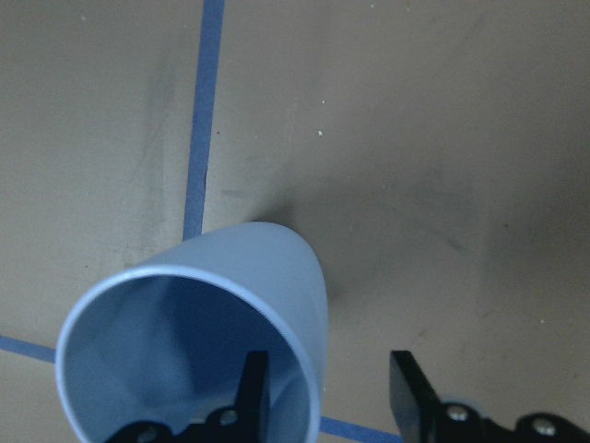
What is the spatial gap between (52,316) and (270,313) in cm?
20.0

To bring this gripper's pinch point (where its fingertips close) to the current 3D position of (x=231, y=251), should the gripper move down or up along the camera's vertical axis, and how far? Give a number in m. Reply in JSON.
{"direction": "up", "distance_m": 0.049}

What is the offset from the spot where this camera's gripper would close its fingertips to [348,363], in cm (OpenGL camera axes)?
(1.5, -1.6, -6.2)

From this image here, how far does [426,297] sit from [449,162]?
65 millimetres

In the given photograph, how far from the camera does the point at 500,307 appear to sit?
7.94 inches

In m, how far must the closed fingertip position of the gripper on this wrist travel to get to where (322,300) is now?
0.028

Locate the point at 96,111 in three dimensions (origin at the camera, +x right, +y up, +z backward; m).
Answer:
(-0.101, 0.056, -0.216)

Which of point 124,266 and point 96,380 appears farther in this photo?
point 124,266

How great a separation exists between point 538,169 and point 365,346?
116 mm

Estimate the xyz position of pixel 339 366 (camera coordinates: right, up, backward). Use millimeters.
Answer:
(22, -76, -224)

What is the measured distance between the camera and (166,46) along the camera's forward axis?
0.664 feet

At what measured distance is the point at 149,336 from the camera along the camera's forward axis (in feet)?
0.545

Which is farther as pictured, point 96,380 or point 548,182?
point 548,182

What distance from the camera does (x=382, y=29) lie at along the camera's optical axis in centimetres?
18.4

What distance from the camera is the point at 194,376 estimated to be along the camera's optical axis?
0.569ft

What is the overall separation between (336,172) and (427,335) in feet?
0.302

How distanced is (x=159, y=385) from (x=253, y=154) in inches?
4.28

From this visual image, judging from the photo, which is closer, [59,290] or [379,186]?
[379,186]

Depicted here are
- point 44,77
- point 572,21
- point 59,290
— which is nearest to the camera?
point 572,21

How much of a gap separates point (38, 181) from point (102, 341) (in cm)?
13.3

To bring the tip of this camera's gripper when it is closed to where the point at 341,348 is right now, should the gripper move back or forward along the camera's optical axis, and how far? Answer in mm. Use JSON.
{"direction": "forward", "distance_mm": 61}

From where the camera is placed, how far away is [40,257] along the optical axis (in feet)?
0.796

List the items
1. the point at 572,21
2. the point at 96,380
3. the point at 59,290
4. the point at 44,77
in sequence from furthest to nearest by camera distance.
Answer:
the point at 59,290, the point at 44,77, the point at 572,21, the point at 96,380

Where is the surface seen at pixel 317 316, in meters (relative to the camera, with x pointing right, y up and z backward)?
(0.007, -0.031, -0.139)

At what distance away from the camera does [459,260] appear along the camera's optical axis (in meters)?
0.200

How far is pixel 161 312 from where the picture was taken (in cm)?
17.5

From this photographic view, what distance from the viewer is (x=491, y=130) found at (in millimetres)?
185
